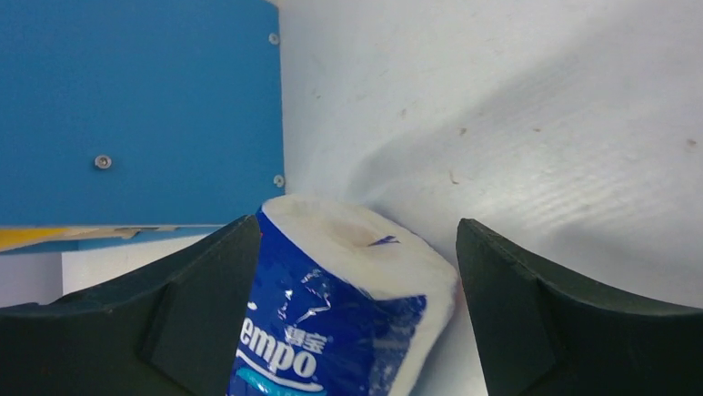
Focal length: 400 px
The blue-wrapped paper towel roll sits 3.8 cm from the gripper's fingertips.
